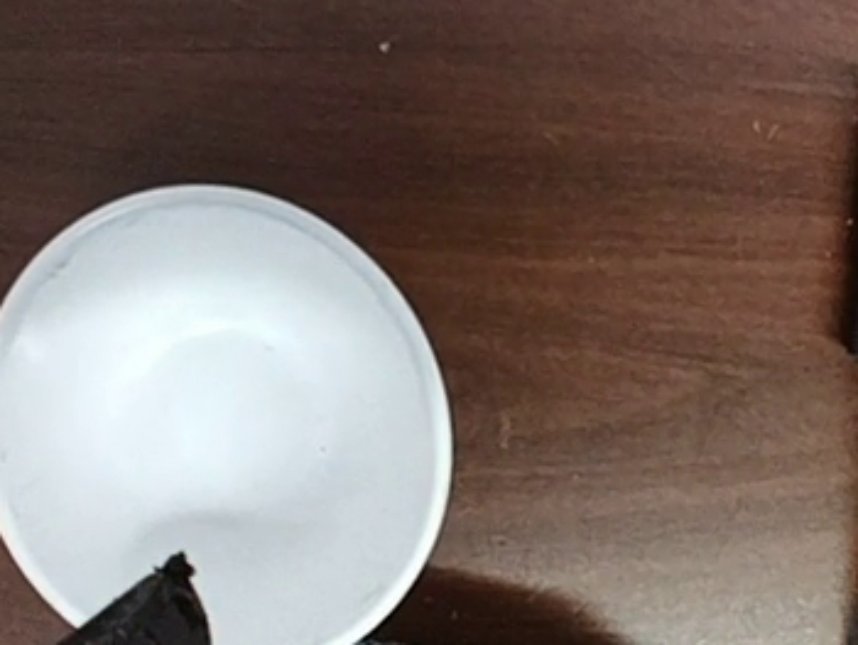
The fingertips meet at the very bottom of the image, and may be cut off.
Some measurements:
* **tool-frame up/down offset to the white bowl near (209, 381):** Down by 4.7 centimeters
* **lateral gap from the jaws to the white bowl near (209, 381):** Left by 9.0 centimeters
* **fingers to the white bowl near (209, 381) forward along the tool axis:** 11.1 centimeters
